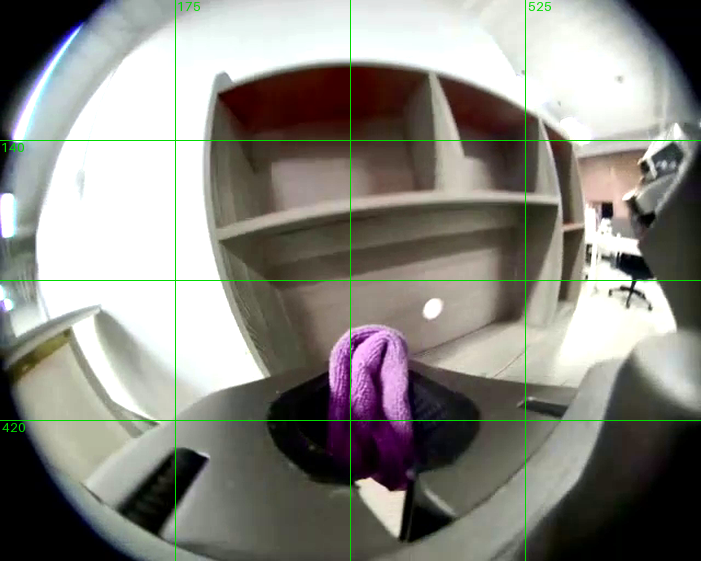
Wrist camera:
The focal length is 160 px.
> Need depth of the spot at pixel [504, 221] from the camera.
32 cm
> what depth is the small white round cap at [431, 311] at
35 cm
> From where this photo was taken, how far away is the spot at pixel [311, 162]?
25 cm
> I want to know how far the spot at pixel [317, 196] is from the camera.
26 cm
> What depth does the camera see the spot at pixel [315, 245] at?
27 cm
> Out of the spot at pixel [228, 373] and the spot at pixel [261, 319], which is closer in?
the spot at pixel [261, 319]
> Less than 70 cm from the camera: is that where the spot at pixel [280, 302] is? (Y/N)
Y
